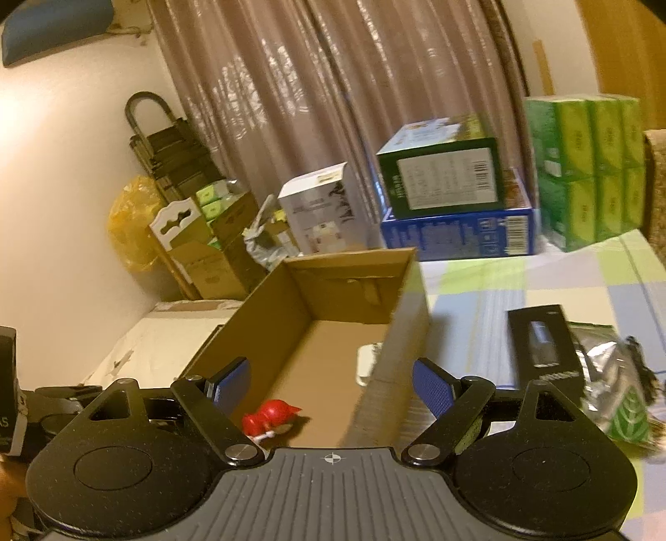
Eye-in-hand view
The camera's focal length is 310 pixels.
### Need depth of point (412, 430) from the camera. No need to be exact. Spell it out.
thirty-two centimetres

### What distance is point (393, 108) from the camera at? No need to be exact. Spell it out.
one hundred twenty-eight centimetres

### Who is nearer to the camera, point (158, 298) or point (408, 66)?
point (408, 66)

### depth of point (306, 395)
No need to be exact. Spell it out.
forty-one centimetres

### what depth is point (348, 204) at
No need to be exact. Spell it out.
fifty-eight centimetres

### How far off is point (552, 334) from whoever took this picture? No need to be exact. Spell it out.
twenty-nine centimetres

